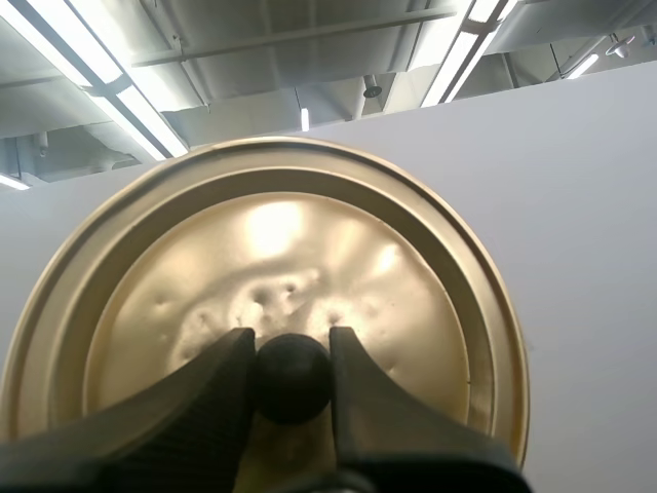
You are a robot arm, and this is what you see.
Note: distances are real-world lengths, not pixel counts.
Distance from the spot at (68,37) to the spot at (144,264)?
Best guess: 210cm.
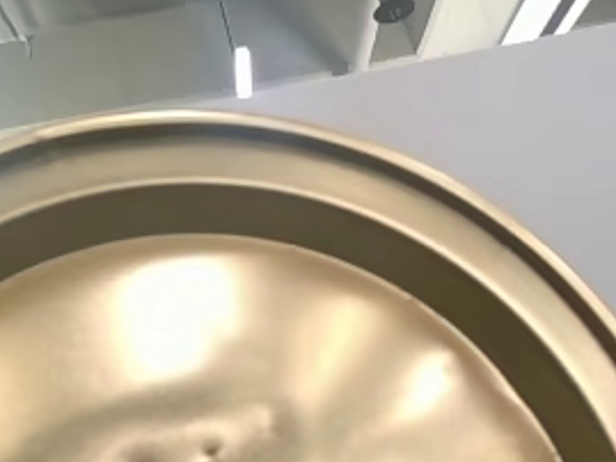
Distance from the spot at (598,206) to the spot at (477,158)?
Best guess: 6cm.
